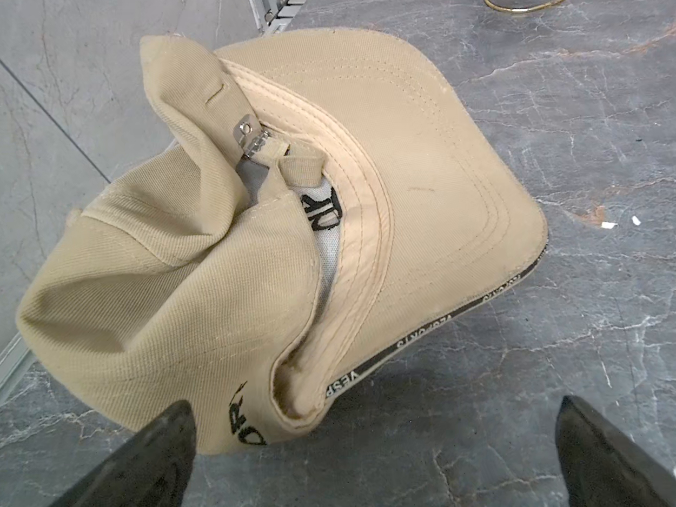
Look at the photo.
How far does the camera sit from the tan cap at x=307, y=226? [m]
about 0.17 m
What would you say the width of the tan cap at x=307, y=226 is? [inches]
about 9 in
